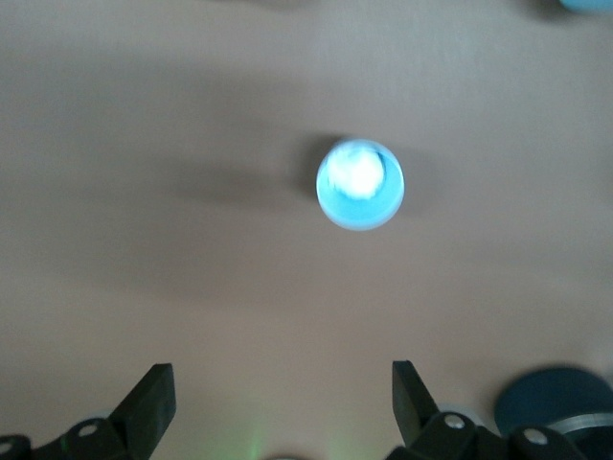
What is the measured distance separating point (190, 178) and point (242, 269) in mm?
127

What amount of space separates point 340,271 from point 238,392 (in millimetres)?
259

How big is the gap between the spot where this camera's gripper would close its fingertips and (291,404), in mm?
444

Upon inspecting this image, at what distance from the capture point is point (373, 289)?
1.521ft

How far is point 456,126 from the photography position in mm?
375

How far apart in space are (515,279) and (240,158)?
0.356 metres

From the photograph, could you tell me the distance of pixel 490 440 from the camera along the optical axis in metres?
0.102

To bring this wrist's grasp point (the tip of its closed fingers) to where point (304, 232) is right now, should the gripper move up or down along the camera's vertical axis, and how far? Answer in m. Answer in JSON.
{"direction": "up", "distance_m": 0.059}

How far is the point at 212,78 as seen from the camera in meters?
0.366

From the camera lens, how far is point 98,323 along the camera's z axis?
0.509m

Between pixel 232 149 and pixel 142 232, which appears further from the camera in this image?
pixel 142 232

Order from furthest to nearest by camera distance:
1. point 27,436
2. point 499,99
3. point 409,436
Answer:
point 27,436 → point 499,99 → point 409,436

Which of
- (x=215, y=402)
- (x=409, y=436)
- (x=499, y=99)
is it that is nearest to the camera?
(x=409, y=436)

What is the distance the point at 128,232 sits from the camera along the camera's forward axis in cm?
44.5

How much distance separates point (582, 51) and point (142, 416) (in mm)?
443

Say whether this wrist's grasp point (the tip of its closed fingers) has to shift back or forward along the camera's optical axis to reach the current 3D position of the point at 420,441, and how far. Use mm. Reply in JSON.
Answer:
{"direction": "back", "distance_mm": 68}

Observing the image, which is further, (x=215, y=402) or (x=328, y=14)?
(x=215, y=402)

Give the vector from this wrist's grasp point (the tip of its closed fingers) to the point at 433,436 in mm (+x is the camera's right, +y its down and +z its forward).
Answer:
(44, -5, -66)

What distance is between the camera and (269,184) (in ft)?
1.348

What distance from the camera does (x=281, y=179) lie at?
16.06 inches

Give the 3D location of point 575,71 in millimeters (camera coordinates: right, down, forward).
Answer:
(253, -152, 348)

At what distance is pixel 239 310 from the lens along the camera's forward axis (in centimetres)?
48.7

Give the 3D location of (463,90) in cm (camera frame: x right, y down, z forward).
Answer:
(15.1, -13.8, 36.0)

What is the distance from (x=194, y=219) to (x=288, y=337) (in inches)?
7.96

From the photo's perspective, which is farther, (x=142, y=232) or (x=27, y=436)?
(x=27, y=436)

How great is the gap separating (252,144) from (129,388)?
1.409ft

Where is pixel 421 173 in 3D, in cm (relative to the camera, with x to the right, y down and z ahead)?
(12.2, -6.2, 39.8)
